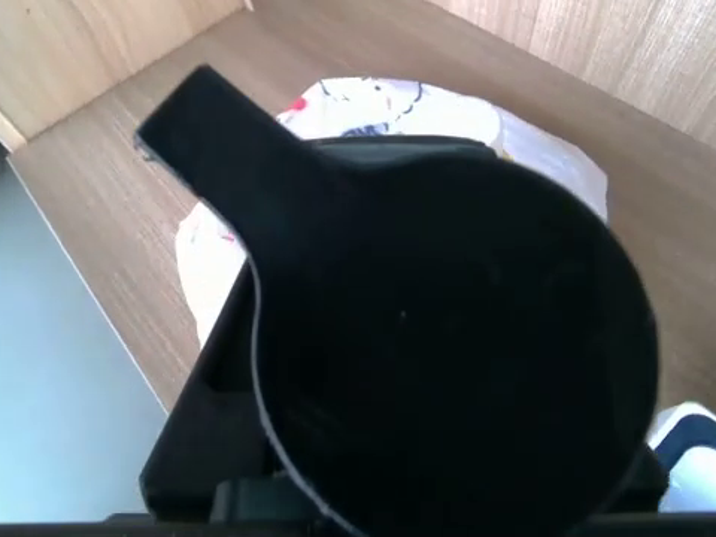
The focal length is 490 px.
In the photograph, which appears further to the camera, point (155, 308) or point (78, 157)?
point (78, 157)

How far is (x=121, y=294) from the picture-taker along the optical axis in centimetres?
40.0

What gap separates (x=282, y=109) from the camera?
0.50 m

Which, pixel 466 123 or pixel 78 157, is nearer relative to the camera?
pixel 466 123

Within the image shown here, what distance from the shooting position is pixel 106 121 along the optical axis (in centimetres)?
50.8

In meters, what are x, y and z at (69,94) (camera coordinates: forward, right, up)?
(0.502, -0.311, 0.188)

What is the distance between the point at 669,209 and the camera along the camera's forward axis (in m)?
0.41

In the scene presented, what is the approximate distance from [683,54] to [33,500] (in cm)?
130.3

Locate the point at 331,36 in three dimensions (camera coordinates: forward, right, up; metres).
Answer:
(0.558, -0.030, 0.267)

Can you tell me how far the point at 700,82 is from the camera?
395 millimetres

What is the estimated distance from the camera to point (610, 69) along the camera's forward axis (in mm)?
440

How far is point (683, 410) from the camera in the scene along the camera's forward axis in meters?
0.27

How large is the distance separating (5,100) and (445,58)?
454mm

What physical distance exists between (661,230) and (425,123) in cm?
20.9

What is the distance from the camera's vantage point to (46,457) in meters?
1.05

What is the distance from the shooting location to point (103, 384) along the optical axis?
1139mm

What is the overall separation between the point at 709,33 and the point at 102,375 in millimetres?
1252

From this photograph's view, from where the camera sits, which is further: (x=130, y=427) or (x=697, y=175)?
(x=130, y=427)

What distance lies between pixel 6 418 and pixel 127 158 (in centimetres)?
97.6

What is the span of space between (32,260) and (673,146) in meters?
1.47

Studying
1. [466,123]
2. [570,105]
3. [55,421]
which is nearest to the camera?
[466,123]

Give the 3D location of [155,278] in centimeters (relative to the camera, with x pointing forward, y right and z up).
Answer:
(40.6, -17.2, -0.8)

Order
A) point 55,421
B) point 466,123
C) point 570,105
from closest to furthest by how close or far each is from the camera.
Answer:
point 466,123
point 570,105
point 55,421
